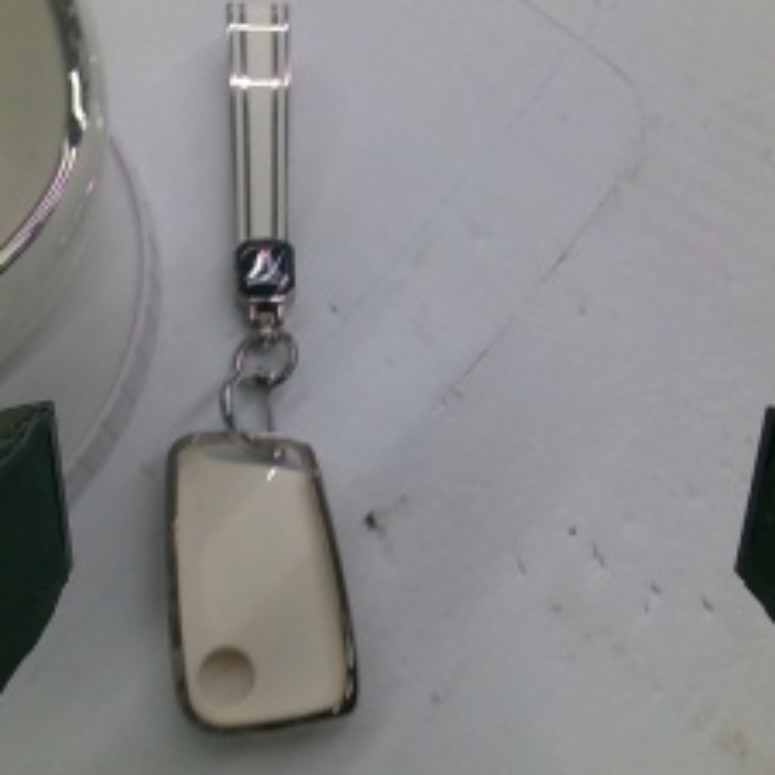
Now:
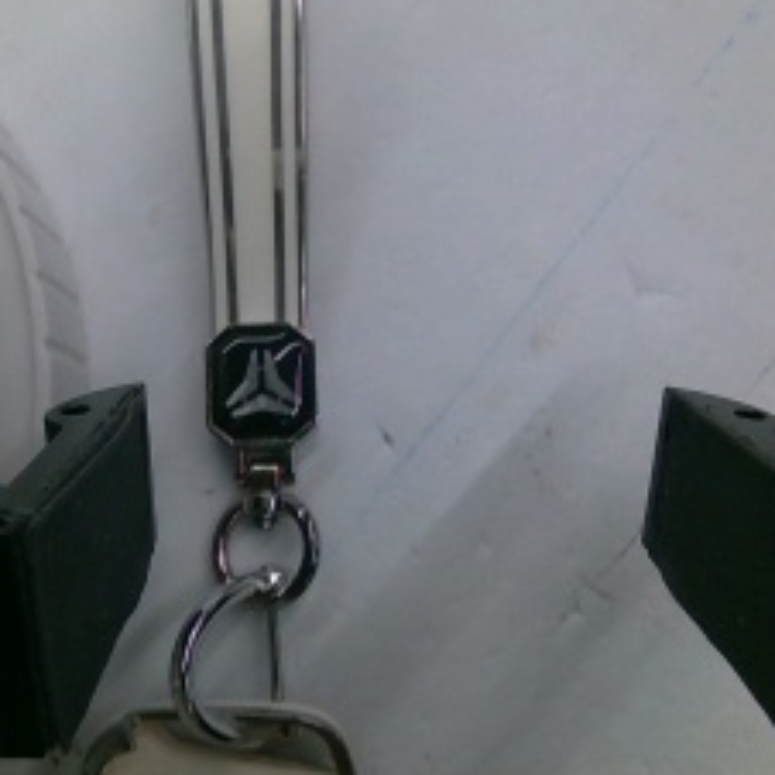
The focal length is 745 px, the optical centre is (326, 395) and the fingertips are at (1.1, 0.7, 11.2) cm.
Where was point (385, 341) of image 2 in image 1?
[333, 257]
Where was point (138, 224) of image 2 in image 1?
[190, 191]
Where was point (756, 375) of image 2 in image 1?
[539, 282]
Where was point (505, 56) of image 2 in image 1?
[400, 112]
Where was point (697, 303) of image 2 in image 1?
[507, 243]
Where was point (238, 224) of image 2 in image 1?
[251, 192]
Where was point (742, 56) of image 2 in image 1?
[529, 118]
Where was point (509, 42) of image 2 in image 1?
[402, 105]
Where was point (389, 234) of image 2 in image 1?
[335, 201]
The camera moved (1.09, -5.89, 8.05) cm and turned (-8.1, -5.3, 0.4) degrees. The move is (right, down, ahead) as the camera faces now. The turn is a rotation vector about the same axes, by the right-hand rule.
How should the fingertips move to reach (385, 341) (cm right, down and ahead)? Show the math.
Same point in image 1: (333, 257)
Lens distortion: small
Corrected for the turn = (333, 257) rotated by (8.1, 5.3, -0.4) degrees = (402, 143)
Shift in y = 143 − 341 = -198 px
Pixels from centre = 143 − 395 = -252 px
Depth = (focal length × move down − pixels from centre × move ahead) ÷ shift = (745 × (-5.89) − (-252) × 8.05) ÷ (-198) = (-4388.05 − (-2028.6)) ÷ (-198) = -2359.45 ÷ (-198) = 11.9 cm
Right of the camera = (x − centre x) × depth ÷ focal length = (385 − 326) × 11.9 ÷ 745 = 0.9 cm
Down from the camera = (y − centre y) × depth ÷ focal length = (341 − 395) × 11.9 ÷ 745 = -0.9 cm
Offset = (right, down, depth) − fingertips = (0.9, -0.9, 11.9) − (1.1, 0.7, 11.2) = (-0.2, -1.6, 0.7) cm
Would closing now pinch that exact spot? maybe
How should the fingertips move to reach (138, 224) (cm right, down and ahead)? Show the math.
Same point in image 1: (190, 191)
Lens distortion: small
Corrected for the turn = (190, 191) rotated by (8.1, 5.3, -0.4) degrees = (253, 77)
Shift in y = 77 − 224 = -147 px
Pixels from centre = 77 − 395 = -318 px
Depth = (focal length × move down − pixels from centre × move ahead) ÷ shift = (745 × (-5.89) − (-318) × 8.05) ÷ (-147) = (-4388.05 − (-2559.9)) ÷ (-147) = -1828.15 ÷ (-147) = 12.4 cm
Right of the camera = (x − centre x) × depth ÷ focal length = (138 − 326) × 12.4 ÷ 745 = -3.1 cm
Down from the camera = (y − centre y) × depth ÷ focal length = (224 − 395) × 12.4 ÷ 745 = -2.8 cm
Offset = (right, down, depth) − fingertips = (-3.1, -2.8, 12.4) − (1.1, 0.7, 11.2) = (-4.2, -3.5, 1.2) cm
Would closing now pinch that exact spot? no
